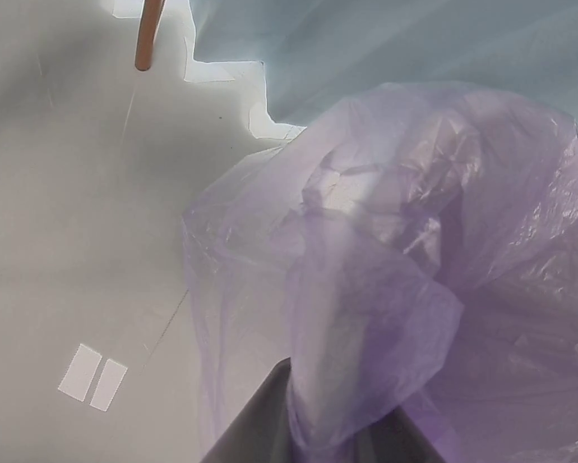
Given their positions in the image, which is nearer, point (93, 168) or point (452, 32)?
point (452, 32)

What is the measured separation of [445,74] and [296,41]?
0.826ft

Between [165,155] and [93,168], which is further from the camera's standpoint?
[165,155]

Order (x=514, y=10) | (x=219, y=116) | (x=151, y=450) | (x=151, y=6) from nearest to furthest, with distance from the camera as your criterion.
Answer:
(x=514, y=10)
(x=151, y=6)
(x=151, y=450)
(x=219, y=116)

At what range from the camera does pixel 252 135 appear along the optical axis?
54.4cm

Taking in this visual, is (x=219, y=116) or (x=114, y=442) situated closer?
(x=114, y=442)

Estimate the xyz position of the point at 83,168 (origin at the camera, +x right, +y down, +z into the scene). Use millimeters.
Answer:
(-311, -90, 382)

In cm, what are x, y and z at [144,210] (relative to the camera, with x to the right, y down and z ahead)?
(-22.4, -3.0, 42.7)

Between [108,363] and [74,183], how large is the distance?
0.263 m

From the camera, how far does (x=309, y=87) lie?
42.4 centimetres

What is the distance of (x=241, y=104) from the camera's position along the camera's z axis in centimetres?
53.8

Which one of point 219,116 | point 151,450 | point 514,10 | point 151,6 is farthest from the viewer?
point 219,116

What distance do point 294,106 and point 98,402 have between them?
0.563 m

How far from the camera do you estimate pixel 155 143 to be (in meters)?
0.444

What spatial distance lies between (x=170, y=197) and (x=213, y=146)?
0.121 metres

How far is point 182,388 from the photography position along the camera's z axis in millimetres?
420

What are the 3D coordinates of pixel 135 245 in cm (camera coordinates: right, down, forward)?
(-23.2, 2.3, 41.4)

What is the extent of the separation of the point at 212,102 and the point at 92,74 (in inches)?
8.60

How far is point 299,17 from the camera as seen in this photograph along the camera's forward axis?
0.402 metres

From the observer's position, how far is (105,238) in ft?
1.283

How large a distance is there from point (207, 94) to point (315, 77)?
0.220m

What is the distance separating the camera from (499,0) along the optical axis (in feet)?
0.681

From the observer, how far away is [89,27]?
1.268 ft
